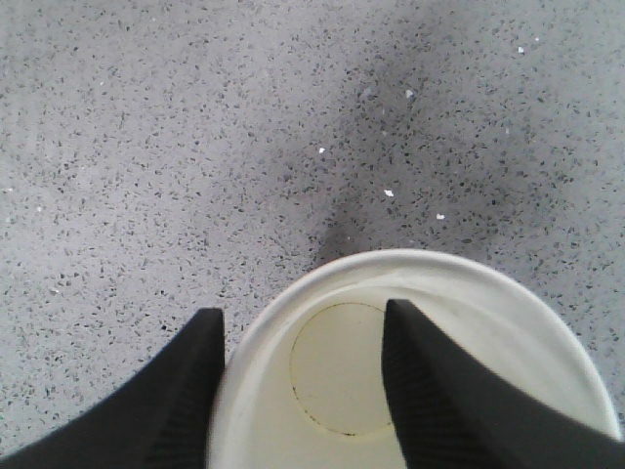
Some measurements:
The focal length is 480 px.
Measured from the fingertips in the gripper frame, the cup located at (300, 405) lies 0.1 centimeters to the left, 8.3 centimeters down and 6.3 centimeters forward.
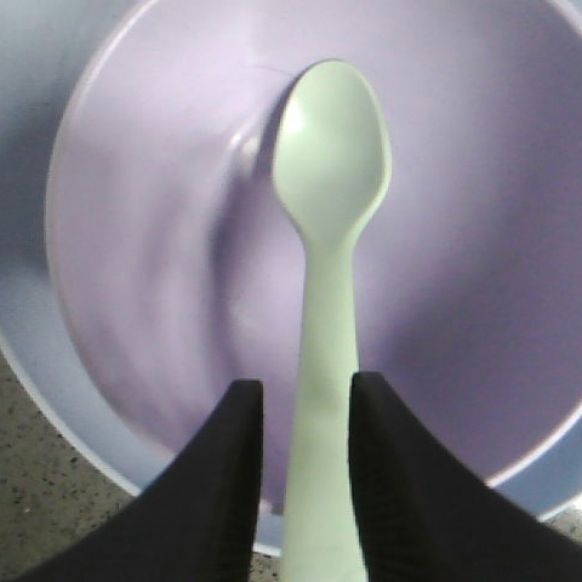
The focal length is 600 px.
Measured from the fingertips in the gripper frame, the spoon located at (331, 152) lies 0.8 centimeters to the right, 3.9 centimeters up and 6.6 centimeters forward.
